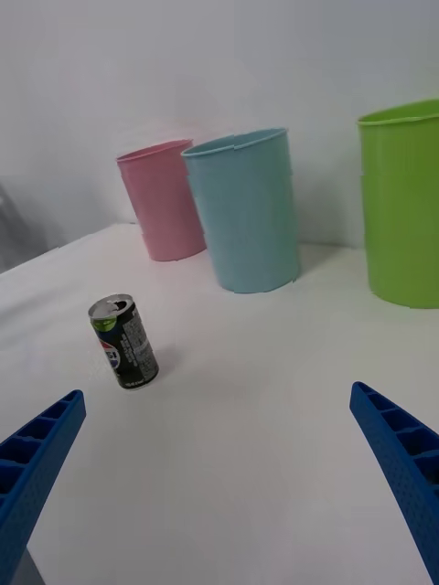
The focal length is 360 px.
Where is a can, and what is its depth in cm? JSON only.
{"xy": [118, 325], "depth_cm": 38.6}
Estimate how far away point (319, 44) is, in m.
0.533
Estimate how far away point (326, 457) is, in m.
0.297
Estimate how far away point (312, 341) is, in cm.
43.7
